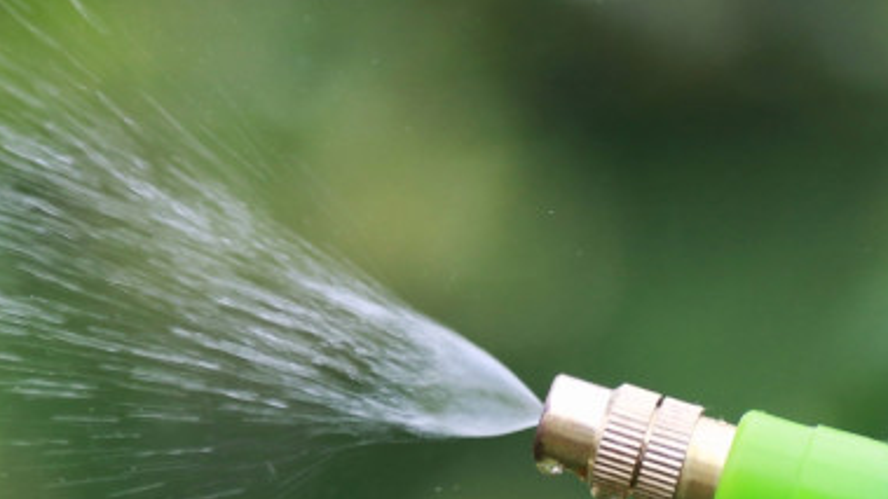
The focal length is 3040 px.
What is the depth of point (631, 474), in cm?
33.4
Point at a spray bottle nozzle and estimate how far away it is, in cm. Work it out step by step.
Location: (631, 443)
Endpoints: (540, 420), (720, 465)
Apparent size = √((720 − 540)² + (465 − 420)²) = 186 px
Real size ≈ 2.0 cm
Depth = focal length × real size ÷ apparent size = 3040 × 2.0 ÷ 186 = 32.7 cm
